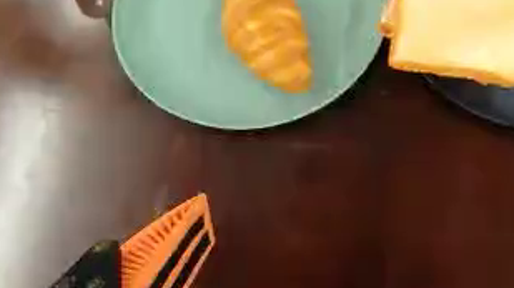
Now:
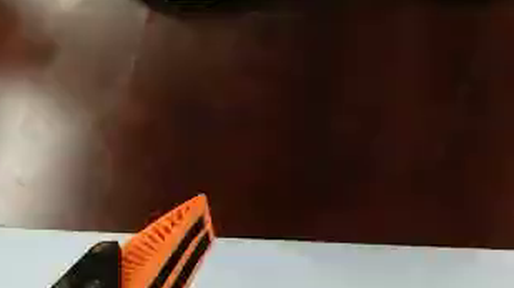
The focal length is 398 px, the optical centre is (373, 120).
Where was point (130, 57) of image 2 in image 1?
[161, 189]
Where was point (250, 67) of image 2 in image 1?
[292, 210]
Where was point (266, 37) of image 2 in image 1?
[312, 174]
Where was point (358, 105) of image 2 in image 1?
[411, 266]
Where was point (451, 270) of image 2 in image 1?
out of view
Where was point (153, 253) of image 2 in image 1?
on the gripper
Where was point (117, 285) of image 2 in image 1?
on the gripper
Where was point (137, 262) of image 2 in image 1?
on the gripper
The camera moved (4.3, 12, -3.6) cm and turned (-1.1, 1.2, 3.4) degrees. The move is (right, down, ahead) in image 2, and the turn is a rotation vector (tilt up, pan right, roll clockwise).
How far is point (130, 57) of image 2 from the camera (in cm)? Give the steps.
In image 1: (161, 189)
Lens distortion: small
With the camera's turn undone = (161, 189) rotated by (1.1, -1.2, -3.4) degrees = (155, 195)
Shift in y = 195 − 57 = 138 px
Pixels from centre = 195 − 120 = 75 px
Depth = (focal length × move down − pixels from centre × move ahead) / shift = (398 × 12 − 75 × (-3.6)) / 138 = (4776 − (-270)) / 138 = 5046 / 138 = 36.6 cm
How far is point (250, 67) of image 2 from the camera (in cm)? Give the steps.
In image 1: (292, 210)
Lens distortion: small
With the camera's turn undone = (292, 210) rotated by (1.1, -1.2, -3.4) degrees = (289, 207)
Shift in y = 207 − 67 = 140 px
Pixels from centre = 207 − 120 = 87 px
Depth = (focal length × move down − pixels from centre × move ahead) / shift = (398 × 12 − 87 × (-3.6)) / 140 = (4776 − (-313.2)) / 140 = 5089.2 / 140 = 36.4 cm
